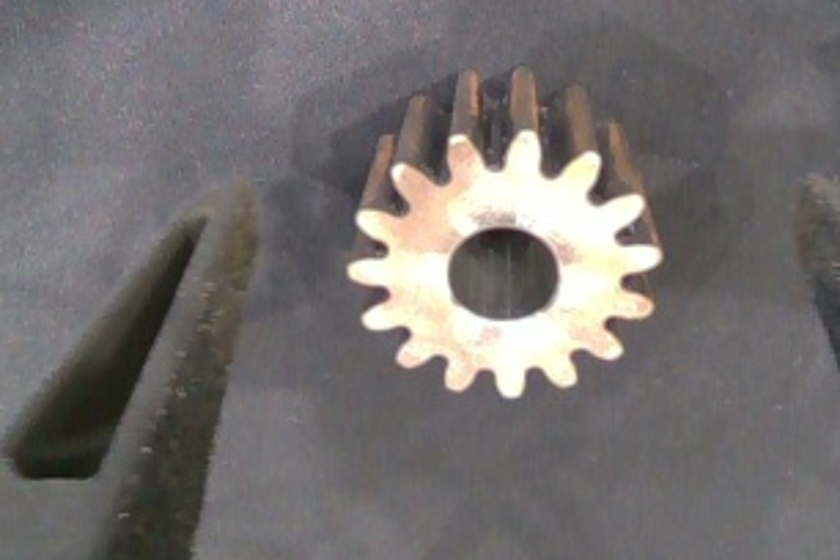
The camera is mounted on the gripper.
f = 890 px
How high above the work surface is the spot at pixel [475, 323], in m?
0.026 metres
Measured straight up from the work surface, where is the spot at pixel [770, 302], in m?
0.000 metres
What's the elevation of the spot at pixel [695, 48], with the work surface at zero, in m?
0.000 metres
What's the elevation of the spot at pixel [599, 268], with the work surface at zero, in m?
0.026 metres
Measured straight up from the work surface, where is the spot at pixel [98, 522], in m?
0.076 metres
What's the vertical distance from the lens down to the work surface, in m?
0.126 metres
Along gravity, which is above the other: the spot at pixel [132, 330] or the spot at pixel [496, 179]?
the spot at pixel [132, 330]
